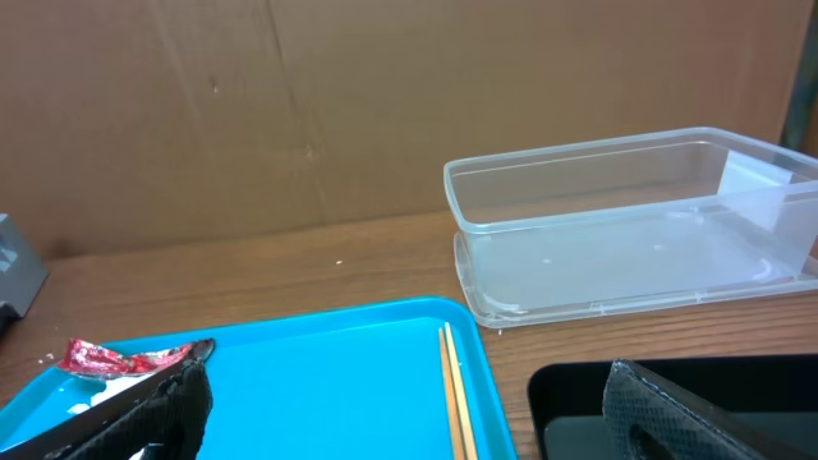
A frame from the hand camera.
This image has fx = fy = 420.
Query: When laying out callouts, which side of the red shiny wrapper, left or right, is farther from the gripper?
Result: left
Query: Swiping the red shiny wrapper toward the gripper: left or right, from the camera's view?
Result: right
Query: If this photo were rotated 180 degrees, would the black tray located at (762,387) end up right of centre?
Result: no
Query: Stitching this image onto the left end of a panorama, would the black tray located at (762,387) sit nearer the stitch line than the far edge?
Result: yes
